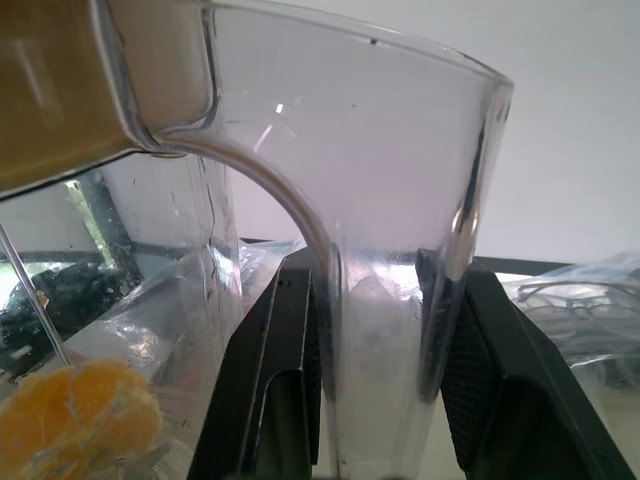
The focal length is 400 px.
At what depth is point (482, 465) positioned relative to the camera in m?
0.066

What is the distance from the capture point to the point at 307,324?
0.215 ft

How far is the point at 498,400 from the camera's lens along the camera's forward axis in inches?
2.34

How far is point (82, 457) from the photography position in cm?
10.0

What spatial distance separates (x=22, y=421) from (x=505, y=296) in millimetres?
113

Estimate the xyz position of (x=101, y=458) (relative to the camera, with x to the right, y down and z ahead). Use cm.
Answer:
(-5.7, 5.8, 10.3)

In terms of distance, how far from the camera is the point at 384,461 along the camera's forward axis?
0.078 m

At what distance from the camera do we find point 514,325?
64 mm

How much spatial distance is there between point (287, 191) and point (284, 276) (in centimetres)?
1.5

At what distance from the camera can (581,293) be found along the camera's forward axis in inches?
16.89

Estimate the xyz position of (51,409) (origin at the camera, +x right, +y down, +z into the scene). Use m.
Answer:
(-0.067, 0.043, 0.098)

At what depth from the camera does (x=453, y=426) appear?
0.073 m

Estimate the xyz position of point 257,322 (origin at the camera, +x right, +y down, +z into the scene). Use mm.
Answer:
(-10, 14, 65)

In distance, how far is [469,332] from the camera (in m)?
0.067
